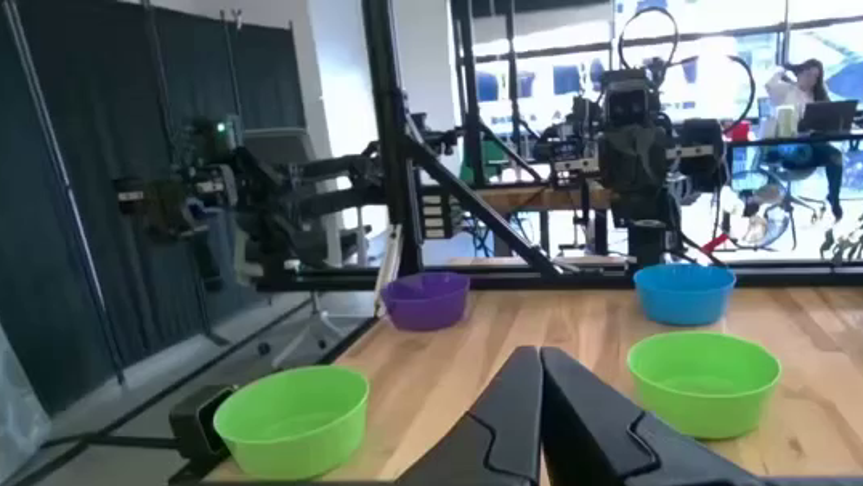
<question>Find the distance between the green mini bowl located at (289, 422) and the camera. I need it in centimeters.</question>
<answer>Estimated at 45.9 cm.</answer>
<question>Must the end effector translate rightward to align with the green mini bowl located at (289, 422)?</question>
<answer>no</answer>
